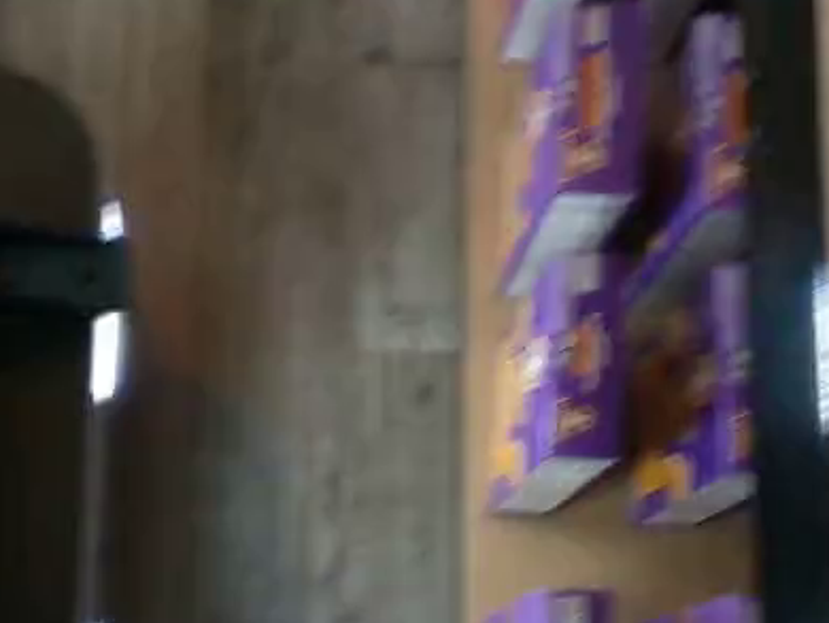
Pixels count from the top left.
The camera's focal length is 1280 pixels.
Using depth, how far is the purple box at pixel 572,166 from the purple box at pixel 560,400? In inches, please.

6.3

